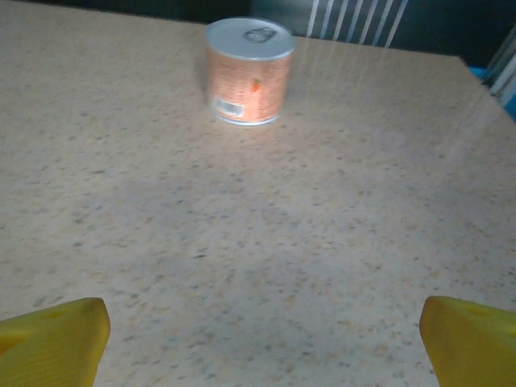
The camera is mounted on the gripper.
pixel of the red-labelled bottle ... Not in the image
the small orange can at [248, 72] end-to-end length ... 10 centimetres
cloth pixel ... Cloth not visible
